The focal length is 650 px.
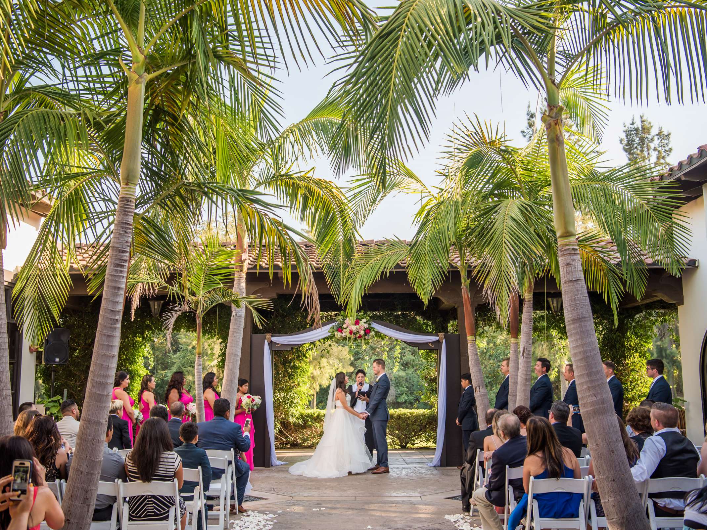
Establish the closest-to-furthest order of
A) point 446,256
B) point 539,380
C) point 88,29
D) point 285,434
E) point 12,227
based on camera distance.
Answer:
point 88,29
point 446,256
point 539,380
point 12,227
point 285,434

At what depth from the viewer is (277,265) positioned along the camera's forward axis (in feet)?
37.1

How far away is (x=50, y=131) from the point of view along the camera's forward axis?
429 centimetres

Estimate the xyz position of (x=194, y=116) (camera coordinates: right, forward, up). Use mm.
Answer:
(-1392, 5644, 1299)

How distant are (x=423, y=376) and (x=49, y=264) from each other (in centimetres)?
1000

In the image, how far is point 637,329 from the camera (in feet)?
44.2

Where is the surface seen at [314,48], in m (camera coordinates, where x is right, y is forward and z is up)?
(-0.26, 4.39, 1.47)

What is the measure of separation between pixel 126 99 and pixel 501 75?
10.5ft

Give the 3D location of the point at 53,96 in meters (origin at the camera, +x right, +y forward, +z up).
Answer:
(-2.19, 4.71, 1.23)

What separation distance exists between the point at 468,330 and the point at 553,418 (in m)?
2.52

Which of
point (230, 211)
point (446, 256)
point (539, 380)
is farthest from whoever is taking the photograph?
point (539, 380)

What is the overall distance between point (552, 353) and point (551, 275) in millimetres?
7823

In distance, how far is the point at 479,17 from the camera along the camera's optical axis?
349cm

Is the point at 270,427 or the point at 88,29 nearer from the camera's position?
the point at 88,29

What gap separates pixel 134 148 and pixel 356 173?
3969 millimetres

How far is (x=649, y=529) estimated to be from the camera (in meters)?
3.93

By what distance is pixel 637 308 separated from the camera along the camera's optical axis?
1346cm

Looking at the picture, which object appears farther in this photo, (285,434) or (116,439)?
(285,434)

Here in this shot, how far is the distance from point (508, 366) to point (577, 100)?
394 centimetres

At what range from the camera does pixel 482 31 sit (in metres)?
3.58

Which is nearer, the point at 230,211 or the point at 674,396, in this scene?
the point at 230,211

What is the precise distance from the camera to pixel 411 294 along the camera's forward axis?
45.6 ft

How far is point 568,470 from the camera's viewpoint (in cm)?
486
